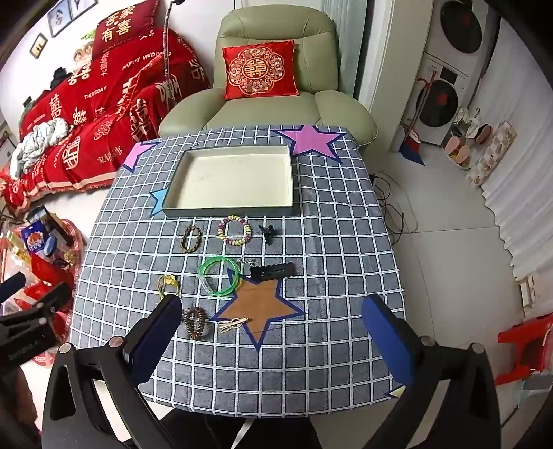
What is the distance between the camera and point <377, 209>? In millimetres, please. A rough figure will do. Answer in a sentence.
It's roughly 460 millimetres from the lens.

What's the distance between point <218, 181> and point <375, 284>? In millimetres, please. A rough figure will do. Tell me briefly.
Just about 425 millimetres.

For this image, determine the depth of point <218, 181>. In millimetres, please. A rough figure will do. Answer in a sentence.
It's roughly 504 millimetres from the lens.

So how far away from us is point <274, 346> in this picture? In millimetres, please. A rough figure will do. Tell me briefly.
About 327 millimetres.

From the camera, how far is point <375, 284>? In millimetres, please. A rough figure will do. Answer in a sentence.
I'd estimate 374 millimetres.

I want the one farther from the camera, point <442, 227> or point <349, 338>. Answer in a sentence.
The more distant is point <442, 227>.

